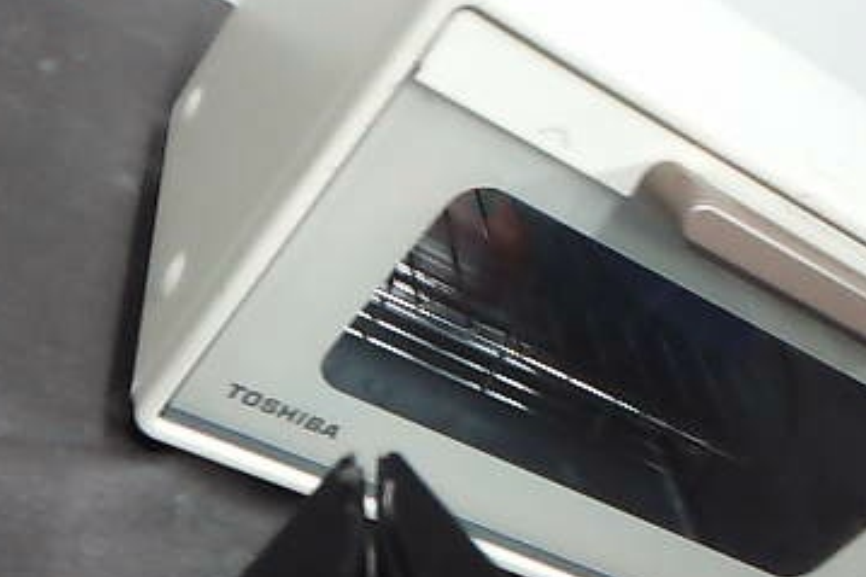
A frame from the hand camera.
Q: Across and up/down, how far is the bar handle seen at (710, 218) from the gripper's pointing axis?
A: right by 0.086 m, down by 0.027 m
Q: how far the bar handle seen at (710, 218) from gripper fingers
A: 0.184 m
